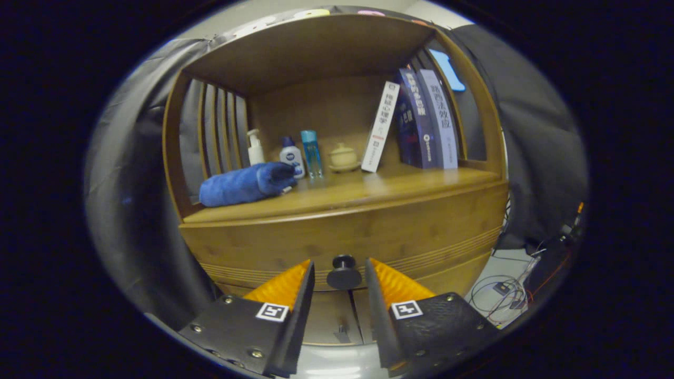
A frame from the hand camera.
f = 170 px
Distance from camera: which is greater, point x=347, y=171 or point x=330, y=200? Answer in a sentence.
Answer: Point x=347, y=171 is the farther one.
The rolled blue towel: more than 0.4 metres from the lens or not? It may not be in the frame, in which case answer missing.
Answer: No.
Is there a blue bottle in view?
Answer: Yes.
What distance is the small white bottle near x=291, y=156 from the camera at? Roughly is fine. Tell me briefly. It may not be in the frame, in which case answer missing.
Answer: Close to 0.45 metres.
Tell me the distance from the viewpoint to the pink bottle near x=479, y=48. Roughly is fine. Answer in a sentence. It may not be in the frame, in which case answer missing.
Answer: missing
